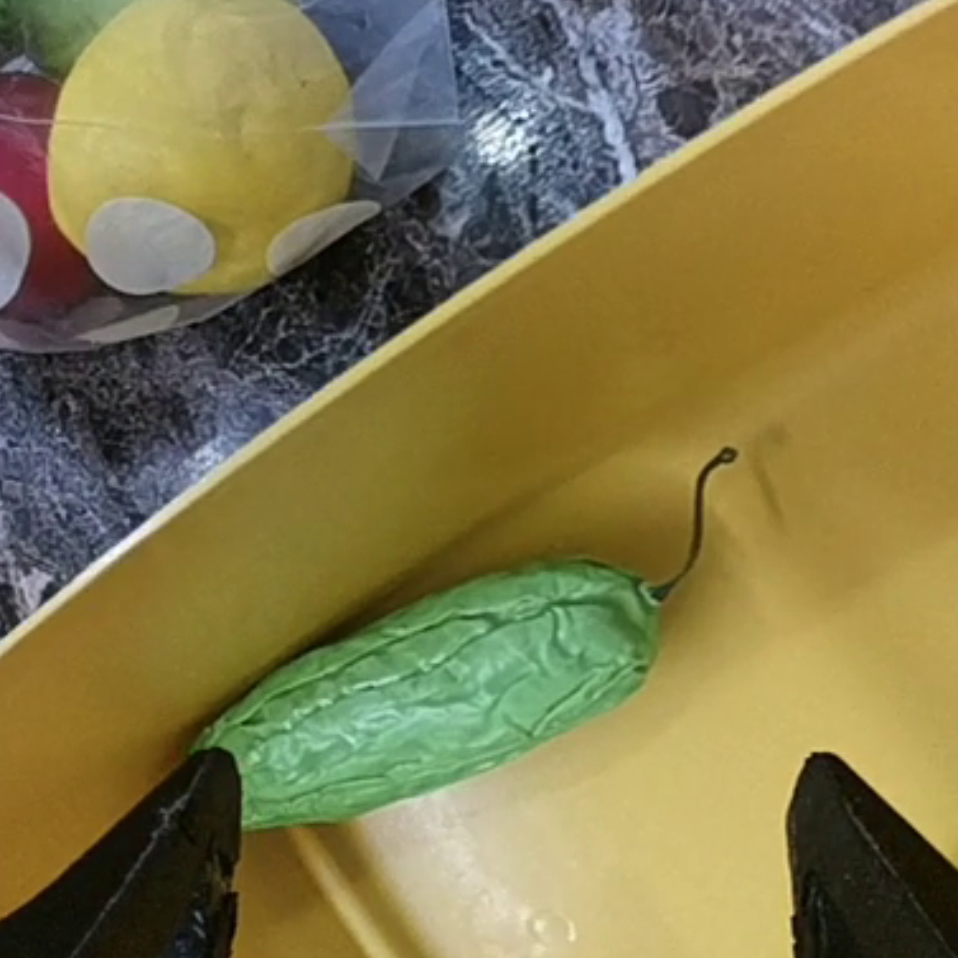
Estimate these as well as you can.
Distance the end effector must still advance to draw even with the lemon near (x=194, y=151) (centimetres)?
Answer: Looks like 10.4 centimetres.
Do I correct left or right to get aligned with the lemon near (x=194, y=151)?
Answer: Pretty sure it's left.
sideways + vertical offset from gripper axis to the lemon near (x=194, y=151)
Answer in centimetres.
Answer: Go 6.5 centimetres to the left and 5.5 centimetres up.
